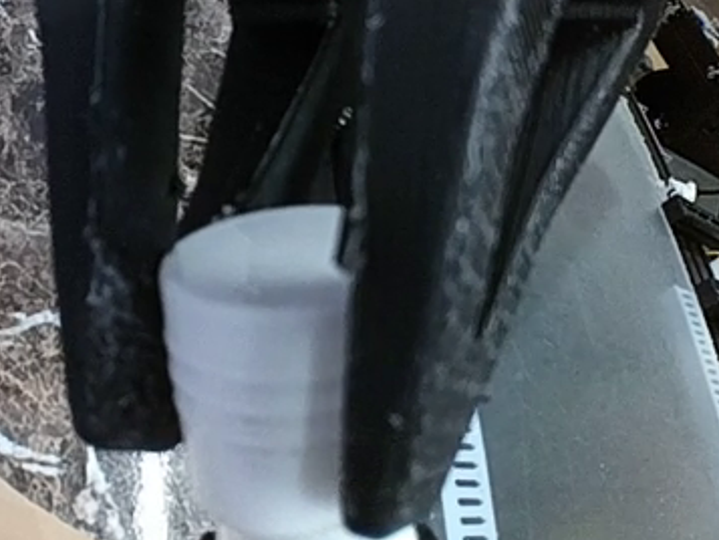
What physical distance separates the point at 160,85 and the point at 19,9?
14.70 inches

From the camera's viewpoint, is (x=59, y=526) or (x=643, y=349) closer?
(x=59, y=526)

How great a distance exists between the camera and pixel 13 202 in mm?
295

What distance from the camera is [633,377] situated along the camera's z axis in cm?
53.1

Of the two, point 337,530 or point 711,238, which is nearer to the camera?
point 337,530

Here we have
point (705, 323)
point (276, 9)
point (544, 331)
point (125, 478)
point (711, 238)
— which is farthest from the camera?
point (711, 238)

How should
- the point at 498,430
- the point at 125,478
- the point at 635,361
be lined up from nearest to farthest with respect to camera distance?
the point at 125,478
the point at 498,430
the point at 635,361

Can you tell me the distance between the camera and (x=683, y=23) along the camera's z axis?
10.434 ft

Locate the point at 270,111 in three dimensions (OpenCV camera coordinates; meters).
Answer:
(-0.011, -0.019, 0.083)

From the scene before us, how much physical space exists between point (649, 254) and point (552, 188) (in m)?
0.658

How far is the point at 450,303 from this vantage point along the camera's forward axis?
45 mm

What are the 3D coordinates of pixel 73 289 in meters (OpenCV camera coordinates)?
(-0.023, 0.002, 0.054)

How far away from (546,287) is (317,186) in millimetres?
459

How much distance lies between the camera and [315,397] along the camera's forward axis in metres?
0.055

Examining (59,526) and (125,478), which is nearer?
(59,526)

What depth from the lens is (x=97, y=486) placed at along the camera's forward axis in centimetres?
25.9

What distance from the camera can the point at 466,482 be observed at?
0.373m

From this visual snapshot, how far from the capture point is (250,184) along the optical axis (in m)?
0.078

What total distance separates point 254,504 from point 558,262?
1.699 feet

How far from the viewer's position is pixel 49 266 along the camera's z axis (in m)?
0.292

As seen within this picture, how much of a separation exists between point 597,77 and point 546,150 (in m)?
0.012

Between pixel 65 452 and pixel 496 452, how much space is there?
9.71 inches

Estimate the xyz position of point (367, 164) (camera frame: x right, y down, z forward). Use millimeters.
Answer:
(1, -7, 43)
